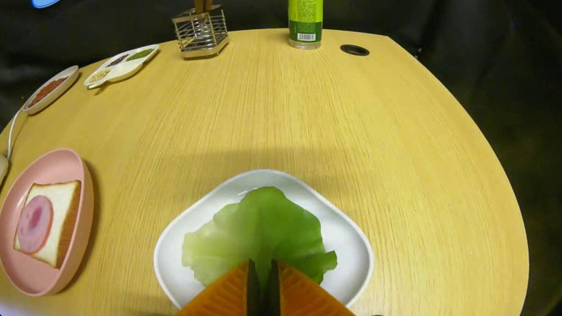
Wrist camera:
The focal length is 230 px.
Query: Do you see a green-labelled bottle anywhere? Reply YES or NO.
Result: YES.
Query: How far does the spot at column 391, row 251 sit from the white tray at column 354, row 242? (in cm)
Result: 3.6
